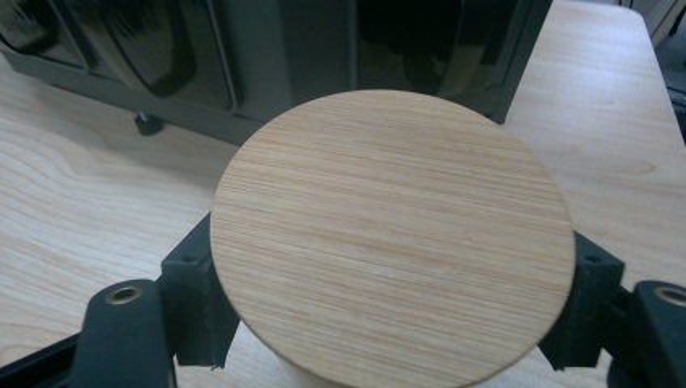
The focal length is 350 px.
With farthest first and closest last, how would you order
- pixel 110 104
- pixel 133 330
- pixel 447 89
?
pixel 110 104
pixel 447 89
pixel 133 330

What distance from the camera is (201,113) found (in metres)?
0.185

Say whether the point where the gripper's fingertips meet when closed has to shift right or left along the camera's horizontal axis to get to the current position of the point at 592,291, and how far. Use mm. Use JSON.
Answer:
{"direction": "right", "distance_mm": 43}

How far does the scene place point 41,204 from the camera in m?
0.188

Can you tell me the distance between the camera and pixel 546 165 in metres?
0.200

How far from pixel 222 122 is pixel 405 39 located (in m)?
0.102

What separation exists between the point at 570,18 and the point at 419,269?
36.8cm

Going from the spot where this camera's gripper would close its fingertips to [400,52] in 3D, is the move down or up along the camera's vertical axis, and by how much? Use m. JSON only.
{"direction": "up", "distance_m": 0.064}

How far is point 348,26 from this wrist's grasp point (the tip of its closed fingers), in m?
0.076

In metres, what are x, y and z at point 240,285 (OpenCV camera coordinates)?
(-0.018, 0.016, 0.062)

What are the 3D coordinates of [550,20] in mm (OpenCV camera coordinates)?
(190, -159, 318)

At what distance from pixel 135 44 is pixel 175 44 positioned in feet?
0.051

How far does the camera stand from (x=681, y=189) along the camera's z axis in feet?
0.615

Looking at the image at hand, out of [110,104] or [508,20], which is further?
[110,104]

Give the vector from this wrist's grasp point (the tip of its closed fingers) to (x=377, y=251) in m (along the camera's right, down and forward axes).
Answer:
(-0.003, 0.004, -0.050)

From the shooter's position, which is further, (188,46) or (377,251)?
(188,46)

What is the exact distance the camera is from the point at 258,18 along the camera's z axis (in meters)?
0.130

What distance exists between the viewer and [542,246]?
0.208 ft

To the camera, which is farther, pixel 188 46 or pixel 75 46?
pixel 75 46

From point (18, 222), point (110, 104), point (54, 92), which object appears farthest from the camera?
point (54, 92)

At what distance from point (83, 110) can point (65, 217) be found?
0.334 feet

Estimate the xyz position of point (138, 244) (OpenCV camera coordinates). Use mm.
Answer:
(-99, 25, 170)

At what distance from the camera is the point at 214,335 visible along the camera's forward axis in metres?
0.077

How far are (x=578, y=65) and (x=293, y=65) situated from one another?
24.3 cm

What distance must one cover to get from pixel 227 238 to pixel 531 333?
55 mm

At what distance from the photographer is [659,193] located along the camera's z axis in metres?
0.186

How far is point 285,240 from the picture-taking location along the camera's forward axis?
6.4cm
